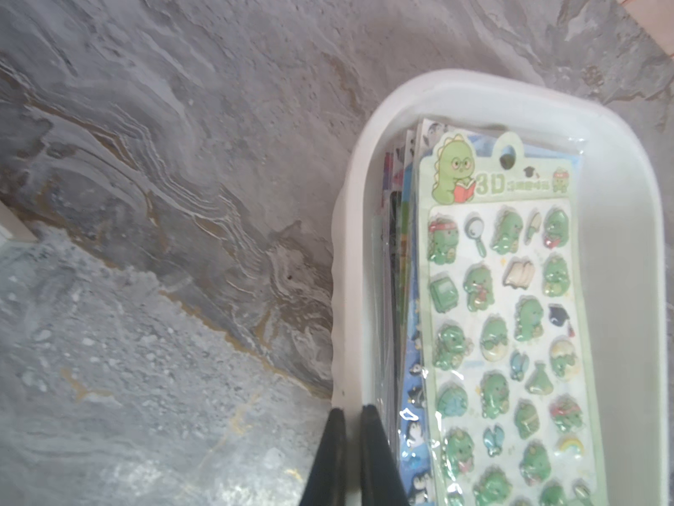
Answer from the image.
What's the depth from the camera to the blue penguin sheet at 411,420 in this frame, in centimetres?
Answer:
11.3 centimetres
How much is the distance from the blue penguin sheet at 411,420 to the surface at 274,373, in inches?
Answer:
2.8 inches
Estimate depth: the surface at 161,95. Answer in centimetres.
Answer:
13.7 centimetres
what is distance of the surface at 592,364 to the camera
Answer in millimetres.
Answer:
133 millimetres
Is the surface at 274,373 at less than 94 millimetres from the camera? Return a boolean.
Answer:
false
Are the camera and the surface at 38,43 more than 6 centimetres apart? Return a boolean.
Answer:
true
